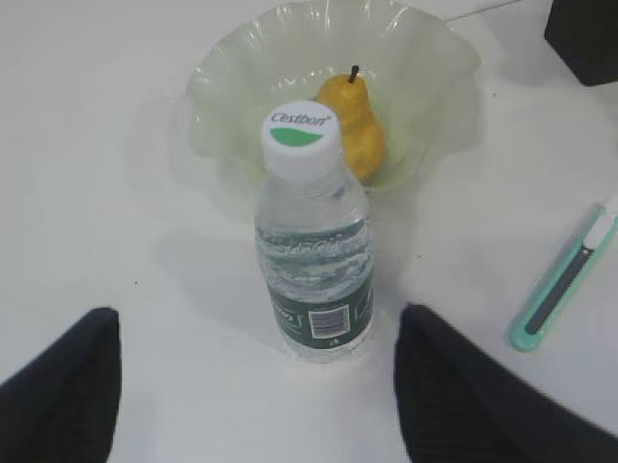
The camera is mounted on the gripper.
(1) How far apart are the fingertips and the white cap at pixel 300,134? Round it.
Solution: 0.12 meters
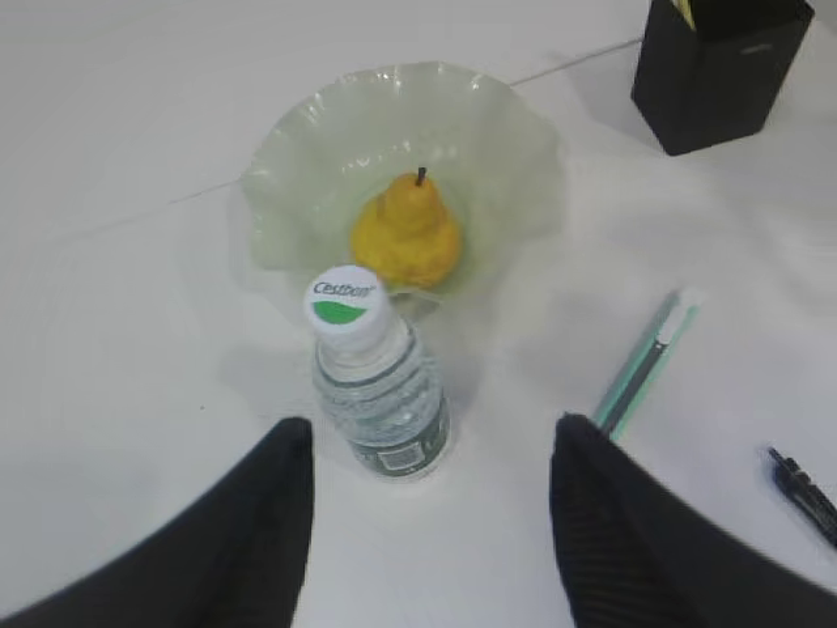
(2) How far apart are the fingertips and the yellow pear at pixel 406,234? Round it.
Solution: 0.29 meters
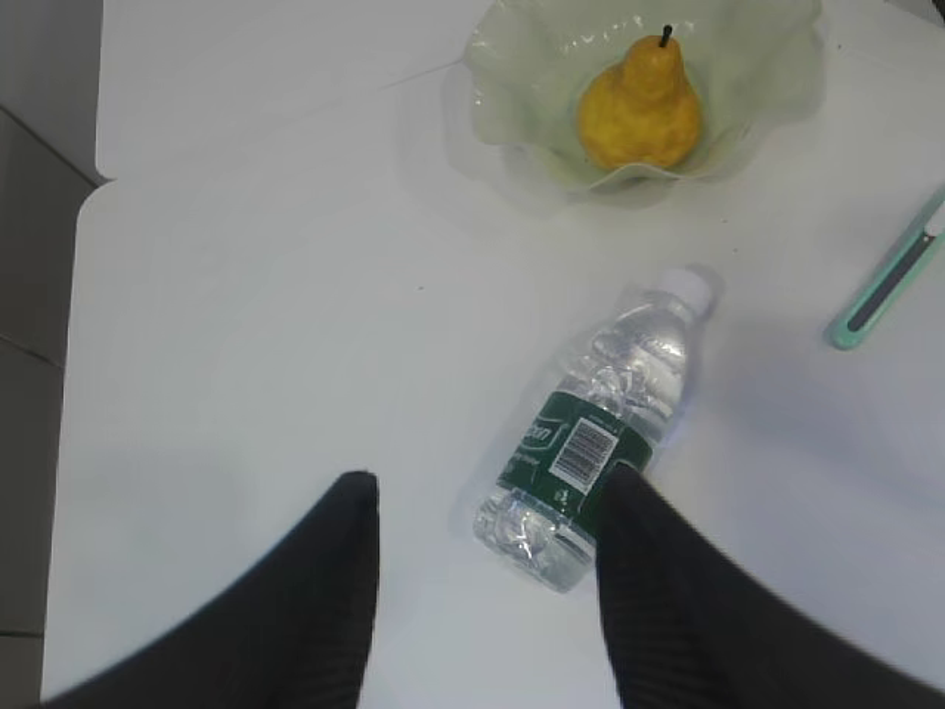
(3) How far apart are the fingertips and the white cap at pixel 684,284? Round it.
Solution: 0.29 meters
